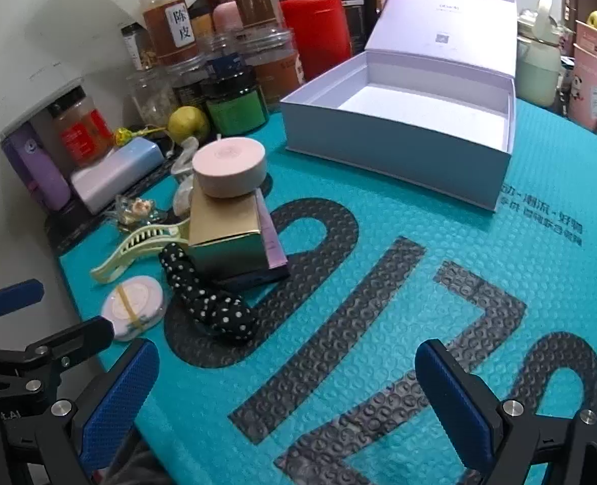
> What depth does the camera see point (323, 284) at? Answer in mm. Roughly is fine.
approximately 208 millimetres
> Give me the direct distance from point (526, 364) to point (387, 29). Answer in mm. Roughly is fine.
approximately 467 millimetres
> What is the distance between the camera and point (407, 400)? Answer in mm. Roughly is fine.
approximately 147 millimetres
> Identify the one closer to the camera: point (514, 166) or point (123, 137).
point (514, 166)
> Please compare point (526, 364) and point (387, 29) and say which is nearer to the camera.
point (526, 364)
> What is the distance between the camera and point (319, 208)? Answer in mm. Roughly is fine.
approximately 257 millimetres
